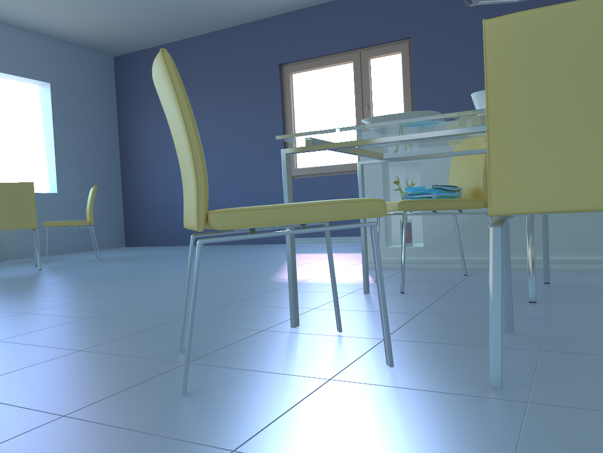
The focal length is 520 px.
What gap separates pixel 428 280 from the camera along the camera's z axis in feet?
8.12

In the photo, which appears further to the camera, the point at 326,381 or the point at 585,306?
the point at 585,306

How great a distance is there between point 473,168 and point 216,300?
1261 millimetres

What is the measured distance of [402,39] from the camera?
201 inches

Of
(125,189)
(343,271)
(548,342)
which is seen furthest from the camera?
(125,189)

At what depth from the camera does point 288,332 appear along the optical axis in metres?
1.57

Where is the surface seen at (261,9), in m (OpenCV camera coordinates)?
(-0.42, -2.29, 5.52)

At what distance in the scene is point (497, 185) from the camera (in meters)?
1.02

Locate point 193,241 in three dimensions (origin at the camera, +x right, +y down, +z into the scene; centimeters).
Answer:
(-29, 4, 139)

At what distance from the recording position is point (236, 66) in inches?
235

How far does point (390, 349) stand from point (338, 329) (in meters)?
0.36

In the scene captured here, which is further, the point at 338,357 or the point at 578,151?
the point at 338,357

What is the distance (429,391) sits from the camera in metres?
1.01

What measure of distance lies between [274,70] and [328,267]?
10.5ft

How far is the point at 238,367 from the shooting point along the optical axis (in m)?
1.23

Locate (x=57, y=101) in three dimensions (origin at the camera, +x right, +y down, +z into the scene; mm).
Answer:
(-2850, -1461, 6097)

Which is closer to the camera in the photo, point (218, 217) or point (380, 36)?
point (218, 217)

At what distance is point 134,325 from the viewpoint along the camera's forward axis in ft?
5.87

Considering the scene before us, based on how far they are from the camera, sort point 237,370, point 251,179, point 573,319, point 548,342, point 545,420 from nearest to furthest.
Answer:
point 545,420 < point 237,370 < point 548,342 < point 573,319 < point 251,179

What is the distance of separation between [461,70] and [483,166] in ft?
9.71

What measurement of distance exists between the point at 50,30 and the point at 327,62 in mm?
3108

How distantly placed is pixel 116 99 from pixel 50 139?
1.15 m

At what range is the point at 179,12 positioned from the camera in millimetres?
5469
